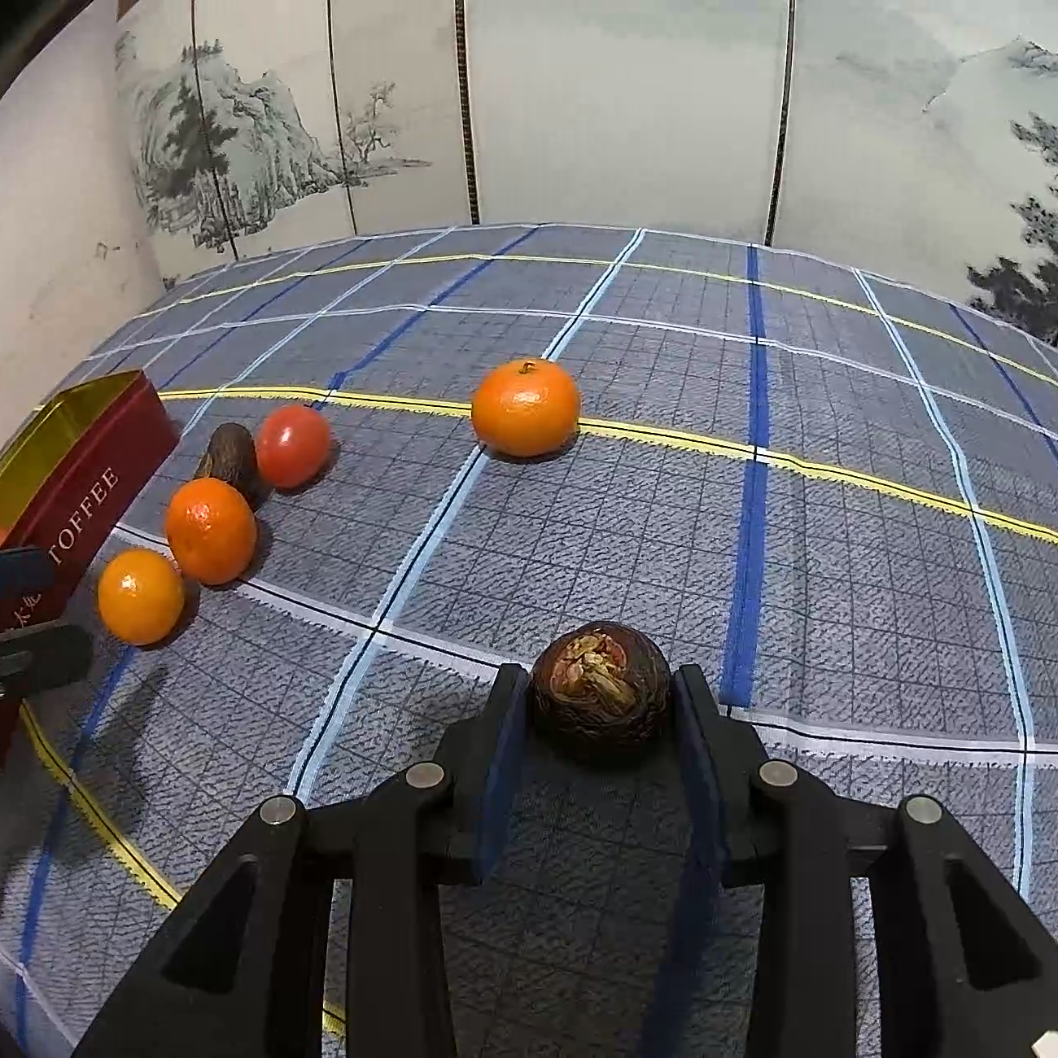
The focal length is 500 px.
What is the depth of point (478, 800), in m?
0.071
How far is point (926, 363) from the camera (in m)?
0.258
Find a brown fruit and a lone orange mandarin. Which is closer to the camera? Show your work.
Brown fruit: at (601, 692), depth ≈ 10.4 cm
Lone orange mandarin: at (526, 407), depth ≈ 16.7 cm
Depths: 10.4 < 16.7
Answer: brown fruit
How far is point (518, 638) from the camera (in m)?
0.138
